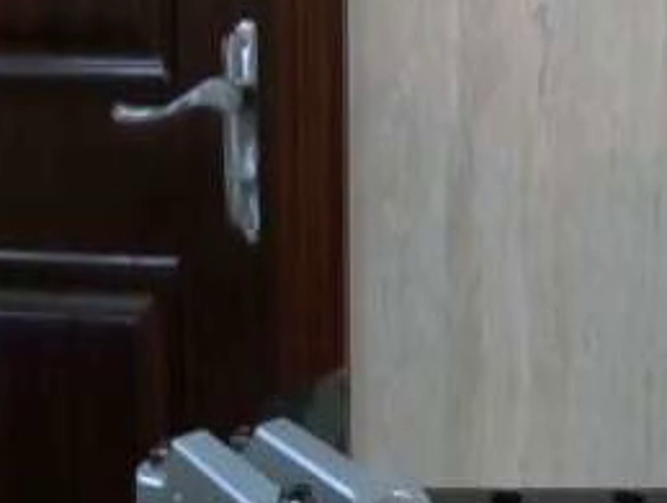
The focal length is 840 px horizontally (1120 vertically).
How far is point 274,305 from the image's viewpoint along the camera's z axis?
0.677 metres

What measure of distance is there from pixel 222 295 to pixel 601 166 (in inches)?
14.36

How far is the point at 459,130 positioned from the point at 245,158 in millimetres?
217

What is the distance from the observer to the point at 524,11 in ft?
1.988

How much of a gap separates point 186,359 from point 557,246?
0.368 m

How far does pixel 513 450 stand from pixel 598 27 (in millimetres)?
254

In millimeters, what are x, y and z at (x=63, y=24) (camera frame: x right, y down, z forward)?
(-240, -157, 810)

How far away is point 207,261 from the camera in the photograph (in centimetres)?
80.5

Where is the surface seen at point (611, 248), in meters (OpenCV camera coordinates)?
(0.210, 0.000, 0.613)

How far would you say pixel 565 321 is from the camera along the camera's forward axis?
631mm

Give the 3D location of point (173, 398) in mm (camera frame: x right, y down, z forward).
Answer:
(-141, 99, 834)

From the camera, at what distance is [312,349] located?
66.8 cm

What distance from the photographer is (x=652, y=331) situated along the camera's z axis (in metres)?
0.614

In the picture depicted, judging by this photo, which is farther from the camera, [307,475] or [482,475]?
[482,475]

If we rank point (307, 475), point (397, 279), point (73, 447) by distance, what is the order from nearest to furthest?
point (307, 475), point (397, 279), point (73, 447)

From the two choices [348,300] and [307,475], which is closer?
[307,475]

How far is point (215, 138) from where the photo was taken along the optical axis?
781 millimetres

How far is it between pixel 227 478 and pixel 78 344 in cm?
72.8

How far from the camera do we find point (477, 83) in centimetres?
62.3

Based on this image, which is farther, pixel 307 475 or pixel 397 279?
pixel 397 279

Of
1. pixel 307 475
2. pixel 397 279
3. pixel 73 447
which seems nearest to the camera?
pixel 307 475

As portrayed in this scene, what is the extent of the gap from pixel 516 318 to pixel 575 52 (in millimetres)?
159

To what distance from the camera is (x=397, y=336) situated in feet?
2.190
